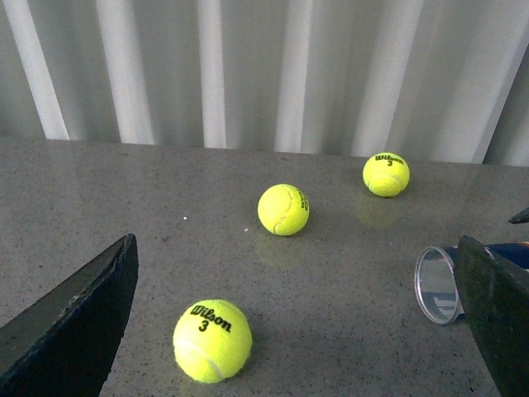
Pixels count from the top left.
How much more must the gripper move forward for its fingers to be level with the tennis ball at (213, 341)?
124 mm
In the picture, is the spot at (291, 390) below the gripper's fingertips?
yes
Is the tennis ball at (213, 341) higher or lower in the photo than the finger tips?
lower
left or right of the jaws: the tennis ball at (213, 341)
left
